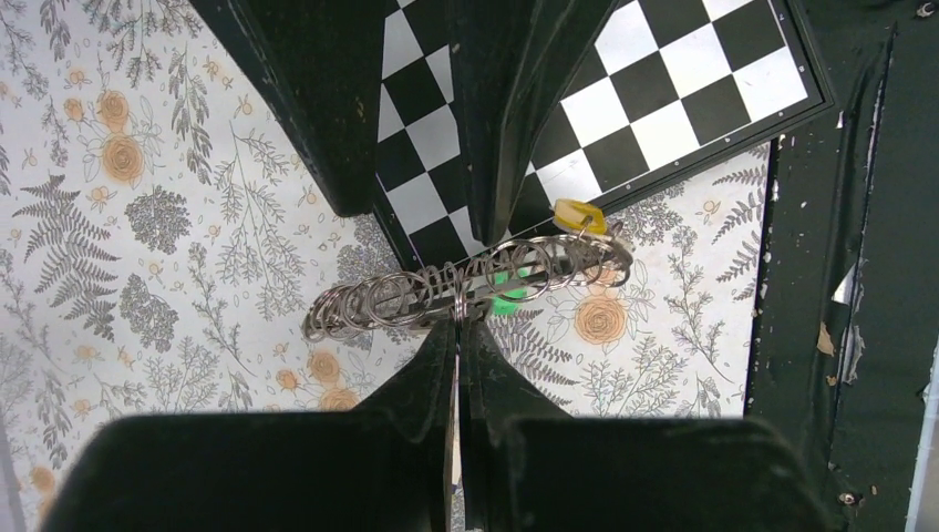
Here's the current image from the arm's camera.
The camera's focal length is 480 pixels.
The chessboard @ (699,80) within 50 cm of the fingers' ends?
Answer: Yes
